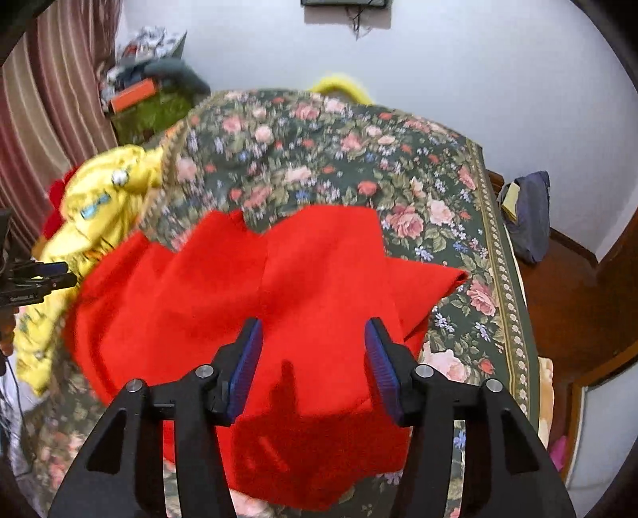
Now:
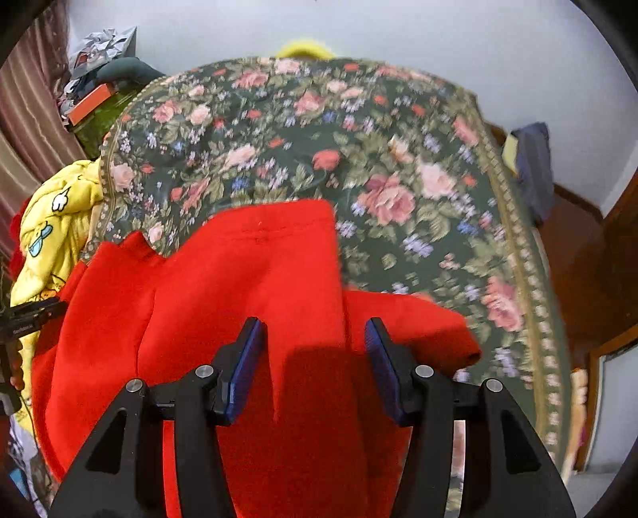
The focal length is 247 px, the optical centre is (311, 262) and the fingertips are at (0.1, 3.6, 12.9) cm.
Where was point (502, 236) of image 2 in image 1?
[486, 255]
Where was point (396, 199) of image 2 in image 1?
[411, 222]
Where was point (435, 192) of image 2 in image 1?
[439, 220]
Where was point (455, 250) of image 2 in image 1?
[449, 259]
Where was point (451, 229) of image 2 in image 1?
[448, 246]
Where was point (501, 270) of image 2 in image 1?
[483, 276]
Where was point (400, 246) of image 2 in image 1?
[412, 252]
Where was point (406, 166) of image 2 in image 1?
[420, 200]
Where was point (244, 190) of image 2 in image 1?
[307, 200]
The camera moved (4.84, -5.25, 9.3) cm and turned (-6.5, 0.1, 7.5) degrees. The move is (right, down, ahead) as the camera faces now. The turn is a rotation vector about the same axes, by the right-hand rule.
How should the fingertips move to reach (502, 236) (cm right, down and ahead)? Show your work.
Match in image 1: (486, 255)
Lens distortion: too large to triangulate
Depth ≈ 21.8 cm
Right of the camera ≈ 21.8 cm
Down from the camera ≈ -3.0 cm
Offset = (right, down, depth) − fingertips = (21.8, -3.0, 21.8) − (0.1, 3.6, 12.9) = (21.7, -6.6, 8.9) cm
Is that point where the fingertips would close? no
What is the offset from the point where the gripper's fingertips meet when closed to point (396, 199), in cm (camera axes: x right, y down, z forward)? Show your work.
Match in image 1: (411, 222)
Lens distortion: too large to triangulate
Depth ≈ 24.4 cm
Right of the camera ≈ 9.0 cm
Down from the camera ≈ -6.7 cm
Offset = (right, down, depth) − fingertips = (9.0, -6.7, 24.4) − (0.1, 3.6, 12.9) = (8.9, -10.3, 11.5) cm
Is that point where the fingertips would close? no
